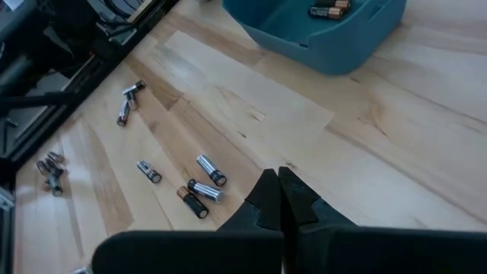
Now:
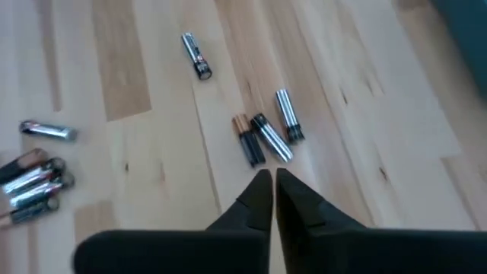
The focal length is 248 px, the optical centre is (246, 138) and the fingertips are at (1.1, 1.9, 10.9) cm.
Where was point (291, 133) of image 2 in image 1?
[213, 178]
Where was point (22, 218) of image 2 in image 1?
out of view
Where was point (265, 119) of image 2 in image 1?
[195, 180]
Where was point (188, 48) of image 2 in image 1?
[142, 169]
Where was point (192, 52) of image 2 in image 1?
[144, 169]
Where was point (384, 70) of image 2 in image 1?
[260, 102]
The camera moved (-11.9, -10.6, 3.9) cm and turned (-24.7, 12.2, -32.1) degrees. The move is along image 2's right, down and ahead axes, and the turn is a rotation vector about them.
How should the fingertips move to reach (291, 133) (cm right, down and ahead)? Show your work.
In image 1: (213, 178)
Lens distortion: small
With the camera's turn undone = (213, 178) rotated by (24.7, -12.2, 32.1) degrees = (170, 31)
Disparity in x = 170 - 291 = -121 px
Pixels from centre = 170 - 246 = -76 px
Depth = (focal length · move right - pixels from centre · move ahead) / disparity = (248 · (-11.9) - (-76) · 3.9) / (-121) = (-2951.2 - (-296.4)) / (-121) = -2654.8 / (-121) = 21.9 cm
Right of the camera = (x - centre x) · depth / focal length = (291 - 246) · 21.9 / 248 = 4.0 cm
Down from the camera = (y - centre y) · depth / focal length = (133 - 138) · 21.9 / 248 = -0.4 cm
From the fingertips = (right, down, depth) - fingertips = (4.0, -0.4, 21.9) - (1.1, 1.9, 10.9) = (2.9, -2.3, 11.0) cm
Is that point where the fingertips would close? no
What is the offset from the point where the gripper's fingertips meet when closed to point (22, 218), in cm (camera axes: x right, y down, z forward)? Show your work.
In image 1: out of view, so can't triangulate
Estimated depth ≈ 21.6 cm
Right of the camera ≈ -19.8 cm
Down from the camera ≈ 7.1 cm
From the fingertips = (right, down, depth) - fingertips = (-19.8, 7.1, 21.6) - (1.1, 1.9, 10.9) = (-20.9, 5.2, 10.7) cm
Is that point where the fingertips would close? no
